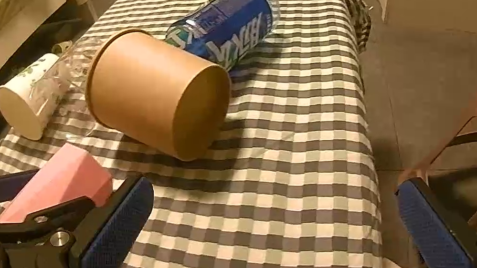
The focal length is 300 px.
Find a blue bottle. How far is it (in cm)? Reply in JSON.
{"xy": [220, 33], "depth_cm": 24.2}
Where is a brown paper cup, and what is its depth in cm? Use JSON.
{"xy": [148, 89], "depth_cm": 17.3}
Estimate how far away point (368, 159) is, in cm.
20.5
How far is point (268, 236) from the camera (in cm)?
16.5
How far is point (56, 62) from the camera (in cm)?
25.6
